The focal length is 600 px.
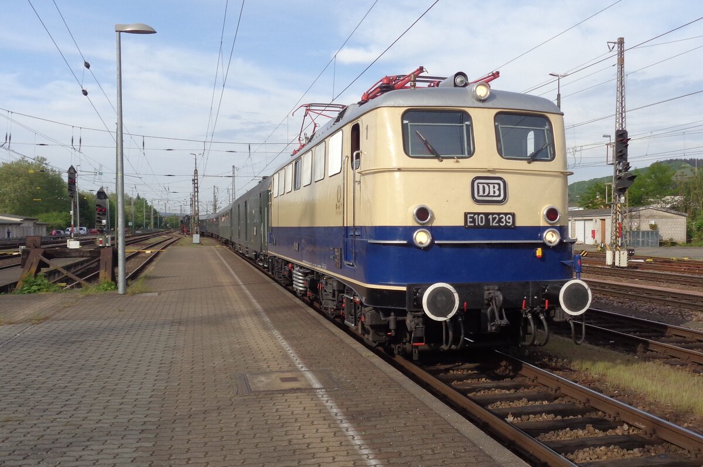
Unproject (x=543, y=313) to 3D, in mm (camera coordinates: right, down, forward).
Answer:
(2252, 939, 6992)

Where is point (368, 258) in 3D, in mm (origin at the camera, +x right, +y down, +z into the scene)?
(194, 296, 6918)

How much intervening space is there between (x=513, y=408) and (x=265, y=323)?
534cm

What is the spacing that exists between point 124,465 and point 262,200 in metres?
16.0

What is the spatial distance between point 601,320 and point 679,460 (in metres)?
7.00

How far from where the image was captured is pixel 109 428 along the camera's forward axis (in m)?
4.96

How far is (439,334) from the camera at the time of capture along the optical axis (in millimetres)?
7180

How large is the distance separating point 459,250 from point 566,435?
2.30 meters

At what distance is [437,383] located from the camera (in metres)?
6.67

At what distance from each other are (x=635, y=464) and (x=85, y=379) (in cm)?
545

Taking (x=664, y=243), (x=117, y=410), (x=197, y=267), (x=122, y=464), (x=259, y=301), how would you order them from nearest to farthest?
(x=122, y=464) < (x=117, y=410) < (x=259, y=301) < (x=197, y=267) < (x=664, y=243)

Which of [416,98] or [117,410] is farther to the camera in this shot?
[416,98]

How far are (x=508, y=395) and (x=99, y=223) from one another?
791 inches

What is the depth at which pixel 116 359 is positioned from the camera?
7504 mm

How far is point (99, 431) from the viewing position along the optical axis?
16.1 ft

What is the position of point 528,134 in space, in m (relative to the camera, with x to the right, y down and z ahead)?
(2.13, -1.19, 7.17)

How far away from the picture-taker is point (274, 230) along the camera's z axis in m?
16.0

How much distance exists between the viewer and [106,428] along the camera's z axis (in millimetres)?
4969

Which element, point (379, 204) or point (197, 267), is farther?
point (197, 267)

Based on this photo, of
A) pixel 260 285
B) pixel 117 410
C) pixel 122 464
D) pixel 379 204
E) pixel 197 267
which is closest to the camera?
pixel 122 464

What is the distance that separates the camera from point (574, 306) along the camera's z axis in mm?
6684

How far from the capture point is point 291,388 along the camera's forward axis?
6.17 m
